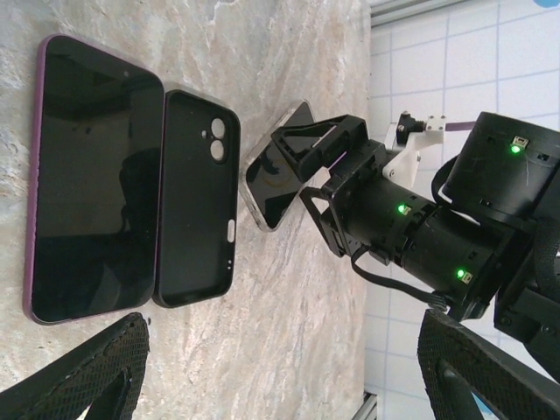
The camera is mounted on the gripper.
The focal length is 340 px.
Relative to the camera, the empty black phone case located at (x=197, y=201) sits at a depth of 25.8 centimetres.
Pixel (x=317, y=321) has a depth from the camera of 43.9 centimetres.
Comparing pixel (x=340, y=200) with pixel (x=297, y=395), the nearer to the camera is pixel (x=340, y=200).
When pixel (x=228, y=362) and pixel (x=500, y=178) are compared by distance to the camera, the closer is pixel (x=500, y=178).
